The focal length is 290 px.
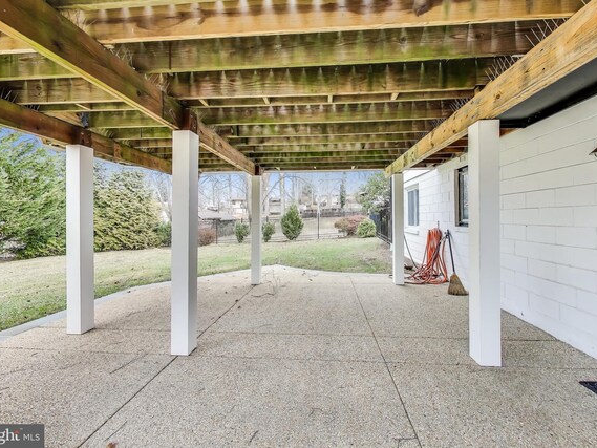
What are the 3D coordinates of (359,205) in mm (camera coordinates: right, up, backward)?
(4516, 1393, -21003)

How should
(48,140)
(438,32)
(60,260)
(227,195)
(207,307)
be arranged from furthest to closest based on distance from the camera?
(227,195), (60,260), (207,307), (48,140), (438,32)

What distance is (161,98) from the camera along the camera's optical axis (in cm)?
272

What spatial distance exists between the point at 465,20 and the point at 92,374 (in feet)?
13.2

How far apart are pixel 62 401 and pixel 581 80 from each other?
491 centimetres

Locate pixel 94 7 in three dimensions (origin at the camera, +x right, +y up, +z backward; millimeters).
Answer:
(-1210, 1289, -1753)

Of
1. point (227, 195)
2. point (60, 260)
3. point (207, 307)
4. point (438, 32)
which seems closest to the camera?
point (438, 32)

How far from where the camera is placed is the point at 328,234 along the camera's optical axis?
16388 millimetres

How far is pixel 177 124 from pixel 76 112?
5.26ft

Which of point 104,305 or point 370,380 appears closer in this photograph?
point 370,380

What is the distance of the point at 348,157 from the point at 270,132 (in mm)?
2243

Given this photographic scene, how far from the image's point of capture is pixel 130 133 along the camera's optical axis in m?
4.26

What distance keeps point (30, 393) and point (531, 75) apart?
449 cm

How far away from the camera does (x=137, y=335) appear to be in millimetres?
3548

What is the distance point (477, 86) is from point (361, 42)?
4.28 ft

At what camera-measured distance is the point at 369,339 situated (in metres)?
3.30

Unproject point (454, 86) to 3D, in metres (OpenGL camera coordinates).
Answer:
(1.44, 1.26, -2.58)

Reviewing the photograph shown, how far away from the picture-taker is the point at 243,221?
14692 millimetres

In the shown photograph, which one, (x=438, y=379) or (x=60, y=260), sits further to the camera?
(x=60, y=260)

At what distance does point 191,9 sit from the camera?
1913 mm

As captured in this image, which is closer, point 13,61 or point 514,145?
point 13,61

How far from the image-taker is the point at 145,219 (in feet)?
39.9

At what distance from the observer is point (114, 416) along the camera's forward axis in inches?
82.2
